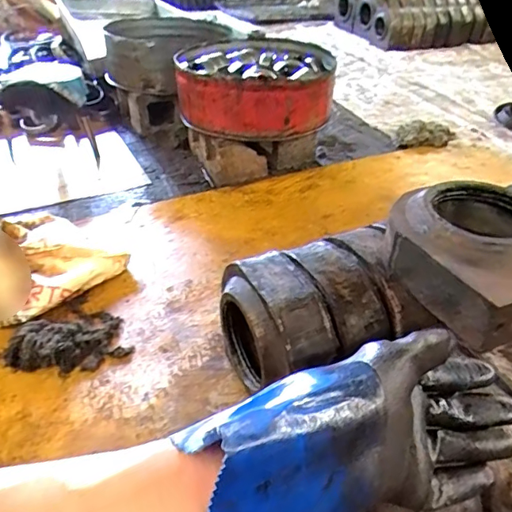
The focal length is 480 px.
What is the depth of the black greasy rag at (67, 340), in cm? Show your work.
Edges: (3, 361), (134, 347)
Real span ~ 30.3 cm
Span in pixels = sqrt((134 - 3)**2 + (361 - 347)**2) = 132 px
Depth = focal length * real span / span in pixels = 480 * 30.3 / 132 = 110.2 cm
